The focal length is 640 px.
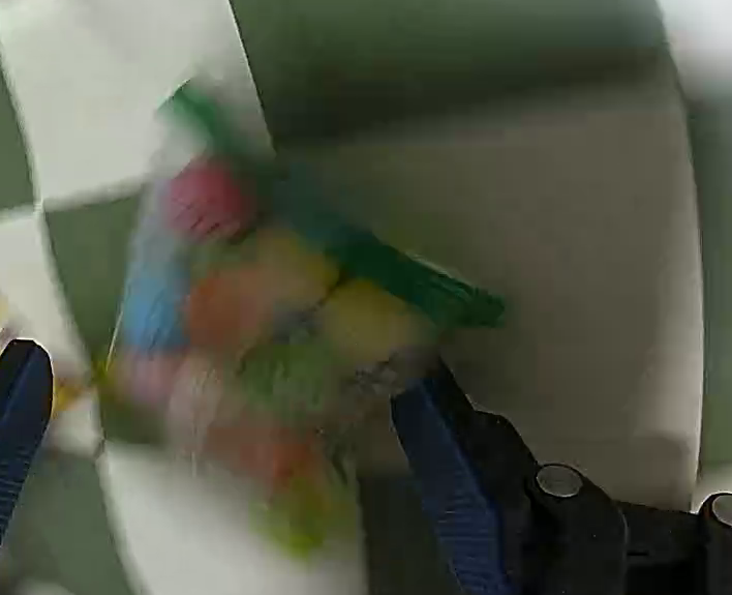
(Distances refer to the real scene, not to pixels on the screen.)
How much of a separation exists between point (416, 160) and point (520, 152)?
1.7 centimetres

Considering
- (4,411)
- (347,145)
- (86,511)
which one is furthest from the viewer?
(86,511)

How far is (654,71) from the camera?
88 millimetres

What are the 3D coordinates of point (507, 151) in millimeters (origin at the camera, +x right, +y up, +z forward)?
(23, 22, 98)

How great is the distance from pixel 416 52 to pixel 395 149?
0.016 meters

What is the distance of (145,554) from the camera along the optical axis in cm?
16.3

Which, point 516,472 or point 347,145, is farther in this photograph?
point 347,145

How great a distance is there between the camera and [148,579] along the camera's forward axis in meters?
0.166

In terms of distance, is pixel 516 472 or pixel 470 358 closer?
pixel 516 472

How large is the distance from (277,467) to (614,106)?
0.085m

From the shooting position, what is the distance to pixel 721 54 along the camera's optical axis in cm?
8.3

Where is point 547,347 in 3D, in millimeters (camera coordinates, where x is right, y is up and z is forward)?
(30, -9, 104)

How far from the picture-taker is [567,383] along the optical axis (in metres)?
0.105

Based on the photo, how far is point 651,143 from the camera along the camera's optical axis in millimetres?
91

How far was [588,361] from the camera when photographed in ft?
0.335

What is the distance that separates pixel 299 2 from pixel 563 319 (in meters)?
0.069

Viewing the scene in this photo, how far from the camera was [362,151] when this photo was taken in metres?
0.104

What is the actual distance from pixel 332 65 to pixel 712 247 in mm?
70

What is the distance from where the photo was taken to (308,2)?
0.099 m

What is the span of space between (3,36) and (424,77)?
10.7 centimetres

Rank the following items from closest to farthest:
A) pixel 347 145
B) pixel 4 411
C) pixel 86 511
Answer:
1. pixel 4 411
2. pixel 347 145
3. pixel 86 511

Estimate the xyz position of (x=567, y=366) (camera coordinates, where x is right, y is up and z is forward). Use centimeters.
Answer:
(3.4, -1.2, 10.4)
